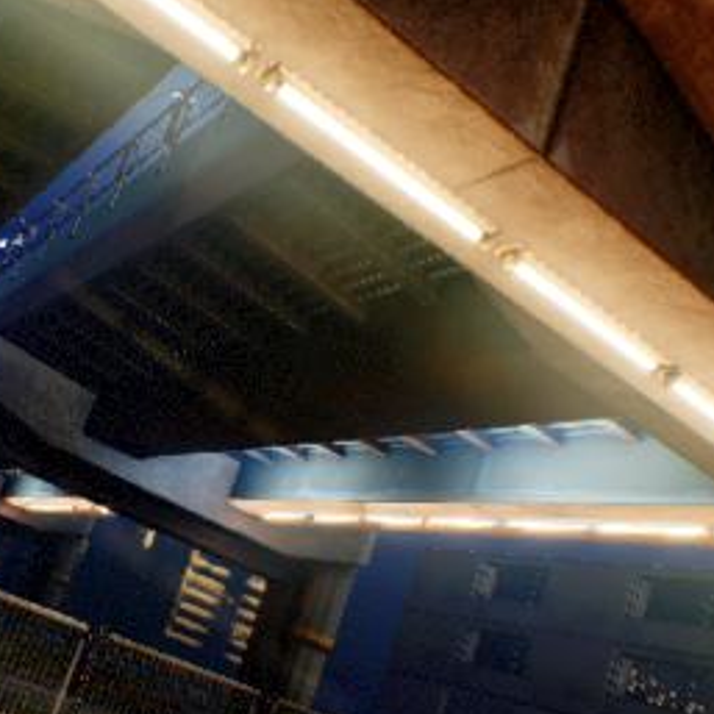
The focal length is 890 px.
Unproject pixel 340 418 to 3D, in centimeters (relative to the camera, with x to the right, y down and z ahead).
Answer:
(-43, 125, 1761)

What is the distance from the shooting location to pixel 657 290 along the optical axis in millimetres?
7883

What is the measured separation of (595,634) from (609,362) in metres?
28.6

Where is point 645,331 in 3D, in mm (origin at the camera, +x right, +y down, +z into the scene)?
(2419, -154, 8526)

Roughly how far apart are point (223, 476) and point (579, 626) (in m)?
16.2

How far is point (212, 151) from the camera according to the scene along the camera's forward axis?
1607 cm

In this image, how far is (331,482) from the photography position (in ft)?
80.1

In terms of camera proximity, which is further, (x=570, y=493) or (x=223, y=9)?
(x=570, y=493)

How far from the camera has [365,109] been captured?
22.1ft

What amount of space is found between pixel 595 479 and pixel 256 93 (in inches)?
518

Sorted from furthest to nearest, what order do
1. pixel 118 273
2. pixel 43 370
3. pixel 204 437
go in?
pixel 43 370
pixel 204 437
pixel 118 273

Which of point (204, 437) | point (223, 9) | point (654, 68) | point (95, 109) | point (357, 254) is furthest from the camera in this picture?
point (204, 437)

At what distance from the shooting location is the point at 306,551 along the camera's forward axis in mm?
29826

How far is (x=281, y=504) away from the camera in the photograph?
86.2 feet

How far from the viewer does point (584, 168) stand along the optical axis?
7.02m

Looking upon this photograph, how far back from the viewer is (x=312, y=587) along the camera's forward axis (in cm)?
3067

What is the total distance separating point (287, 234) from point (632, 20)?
8383mm

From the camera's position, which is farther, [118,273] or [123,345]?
[123,345]

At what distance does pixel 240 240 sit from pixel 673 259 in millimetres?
9520

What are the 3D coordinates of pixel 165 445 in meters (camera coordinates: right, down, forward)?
(-5.39, 2.50, 24.05)

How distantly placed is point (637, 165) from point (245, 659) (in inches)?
1065

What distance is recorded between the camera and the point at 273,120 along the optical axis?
7.10 metres
